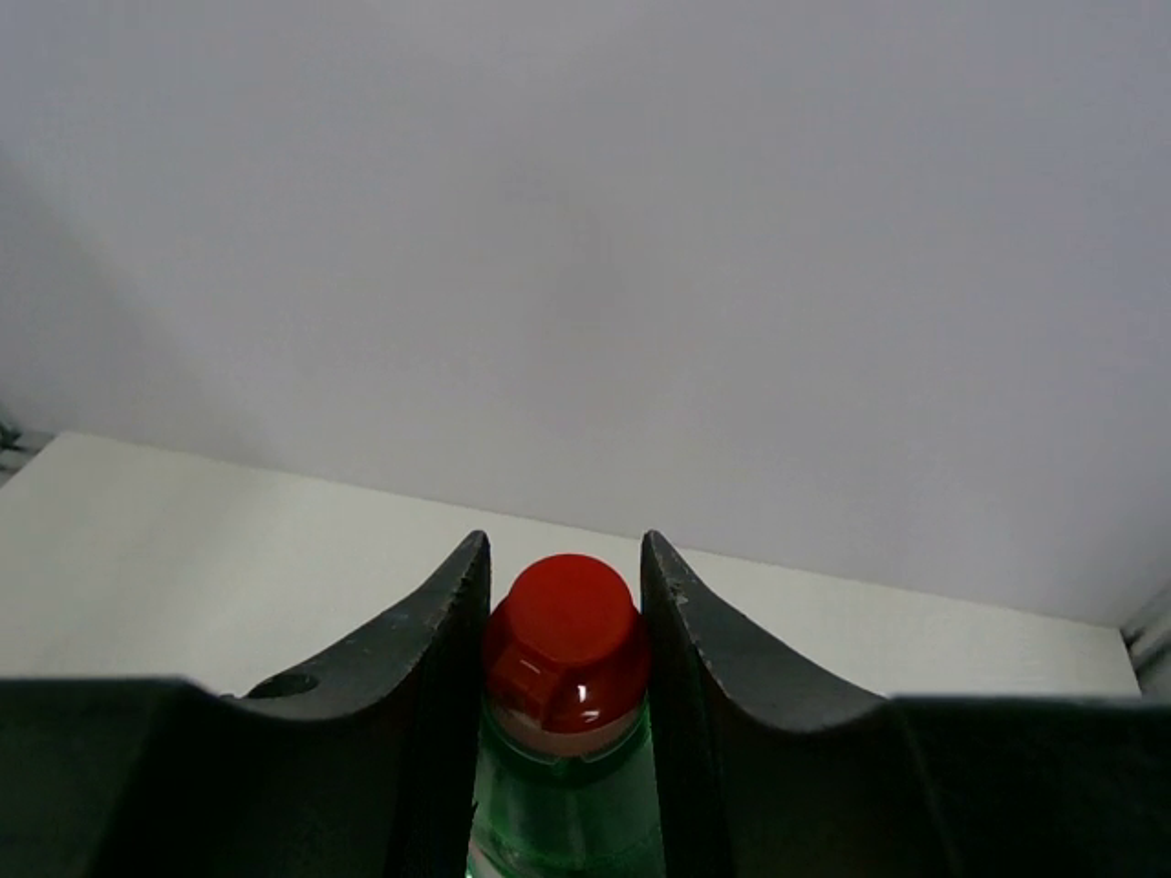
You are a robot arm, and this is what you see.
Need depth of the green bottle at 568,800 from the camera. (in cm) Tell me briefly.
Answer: Roughly 12.3 cm from the viewpoint.
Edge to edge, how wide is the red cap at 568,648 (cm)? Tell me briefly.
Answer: I'd put it at 2.7 cm.
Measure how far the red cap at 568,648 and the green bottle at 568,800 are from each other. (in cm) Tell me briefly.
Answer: It's about 3.4 cm.
